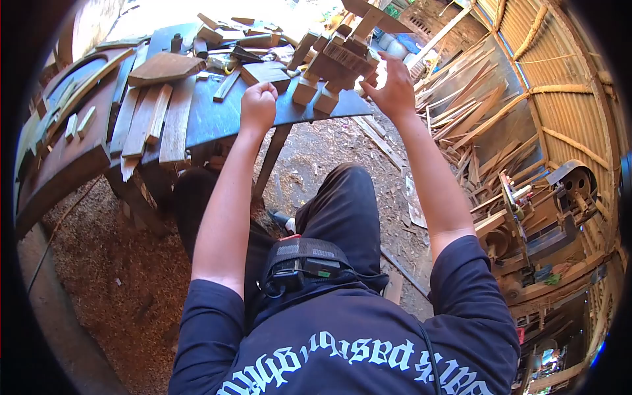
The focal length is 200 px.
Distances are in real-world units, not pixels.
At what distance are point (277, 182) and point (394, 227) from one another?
3.259 ft

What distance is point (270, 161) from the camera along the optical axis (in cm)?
73.8

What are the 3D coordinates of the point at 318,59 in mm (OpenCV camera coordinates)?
(-13, -303, 356)

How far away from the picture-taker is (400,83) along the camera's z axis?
316 mm

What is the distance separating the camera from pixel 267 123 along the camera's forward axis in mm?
318

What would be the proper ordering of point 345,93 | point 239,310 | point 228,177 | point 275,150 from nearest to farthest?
point 239,310 → point 228,177 → point 345,93 → point 275,150

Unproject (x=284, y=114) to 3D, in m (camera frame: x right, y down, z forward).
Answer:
(-0.093, -0.197, 0.423)

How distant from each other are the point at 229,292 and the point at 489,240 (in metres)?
2.252

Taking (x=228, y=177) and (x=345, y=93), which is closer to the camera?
(x=228, y=177)

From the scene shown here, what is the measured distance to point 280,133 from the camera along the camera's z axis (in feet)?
2.000

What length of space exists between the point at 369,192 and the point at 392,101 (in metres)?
0.297

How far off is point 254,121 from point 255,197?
72.0 cm

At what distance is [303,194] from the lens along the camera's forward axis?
1.265 m

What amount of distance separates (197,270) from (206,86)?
39.4 cm

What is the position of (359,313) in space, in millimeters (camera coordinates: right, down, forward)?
(49, 159, 252)

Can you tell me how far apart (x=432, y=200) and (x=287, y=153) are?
1.144 meters

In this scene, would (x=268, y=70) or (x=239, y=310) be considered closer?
(x=239, y=310)

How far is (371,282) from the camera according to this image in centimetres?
47.3

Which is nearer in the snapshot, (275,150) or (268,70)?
(268,70)

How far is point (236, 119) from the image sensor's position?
0.356 m

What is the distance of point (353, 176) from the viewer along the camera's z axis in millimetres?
600

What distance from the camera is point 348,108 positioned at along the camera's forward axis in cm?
54.4

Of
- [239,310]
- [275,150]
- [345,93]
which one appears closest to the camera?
[239,310]
